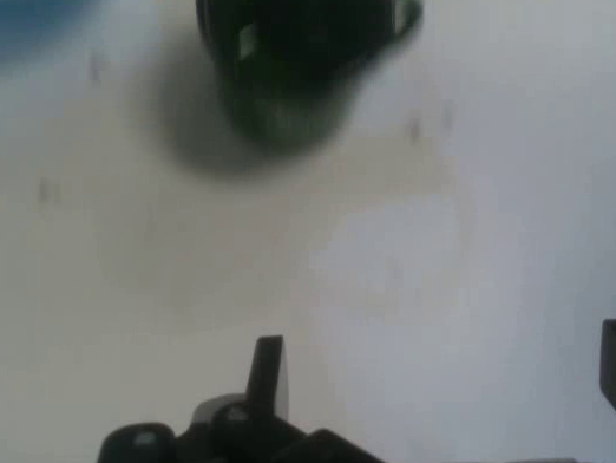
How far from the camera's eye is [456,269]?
15.02 inches

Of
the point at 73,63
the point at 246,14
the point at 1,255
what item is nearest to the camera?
the point at 246,14

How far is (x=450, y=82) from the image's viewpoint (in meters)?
0.413

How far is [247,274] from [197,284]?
0.026 metres

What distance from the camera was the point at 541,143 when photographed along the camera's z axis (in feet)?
1.338

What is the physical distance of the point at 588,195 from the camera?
1.318ft

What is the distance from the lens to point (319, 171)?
1.276 feet

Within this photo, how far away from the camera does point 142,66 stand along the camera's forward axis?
15.74 inches

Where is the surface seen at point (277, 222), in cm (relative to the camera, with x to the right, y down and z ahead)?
(-1.6, -0.5, 37.8)

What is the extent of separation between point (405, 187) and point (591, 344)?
128mm

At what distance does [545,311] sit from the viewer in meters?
0.380

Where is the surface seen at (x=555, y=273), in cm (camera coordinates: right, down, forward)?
(13.3, 2.3, 38.7)

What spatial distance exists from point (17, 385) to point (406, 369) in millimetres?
189

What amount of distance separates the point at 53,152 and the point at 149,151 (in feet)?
0.158

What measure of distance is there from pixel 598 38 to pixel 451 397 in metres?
0.235

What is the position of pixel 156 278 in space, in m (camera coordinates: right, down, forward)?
(-0.077, 0.024, 0.363)

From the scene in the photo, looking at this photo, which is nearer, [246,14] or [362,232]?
[246,14]

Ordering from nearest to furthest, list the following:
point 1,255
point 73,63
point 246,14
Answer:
point 246,14 → point 1,255 → point 73,63

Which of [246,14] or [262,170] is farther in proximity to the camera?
[262,170]

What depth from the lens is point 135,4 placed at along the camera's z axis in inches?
16.08

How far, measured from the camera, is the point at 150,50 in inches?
15.86

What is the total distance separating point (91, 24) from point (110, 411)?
0.211 metres
